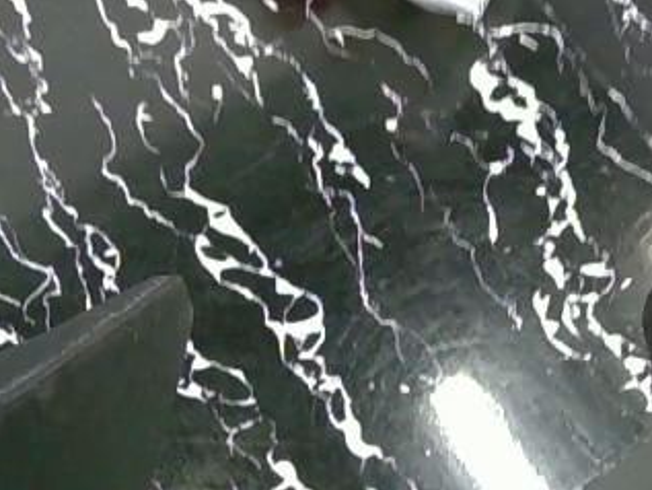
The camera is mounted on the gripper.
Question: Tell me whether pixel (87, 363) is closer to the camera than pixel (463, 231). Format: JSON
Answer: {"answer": true}

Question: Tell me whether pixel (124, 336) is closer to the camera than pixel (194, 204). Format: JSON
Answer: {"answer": true}

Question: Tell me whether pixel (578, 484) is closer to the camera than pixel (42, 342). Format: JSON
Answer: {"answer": false}

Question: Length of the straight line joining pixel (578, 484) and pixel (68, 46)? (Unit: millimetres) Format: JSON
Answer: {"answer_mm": 330}

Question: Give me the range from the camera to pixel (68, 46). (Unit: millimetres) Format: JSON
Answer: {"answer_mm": 424}

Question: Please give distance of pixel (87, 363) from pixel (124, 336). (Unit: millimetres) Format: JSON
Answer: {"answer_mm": 12}

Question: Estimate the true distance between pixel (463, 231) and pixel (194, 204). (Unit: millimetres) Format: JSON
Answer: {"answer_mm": 131}

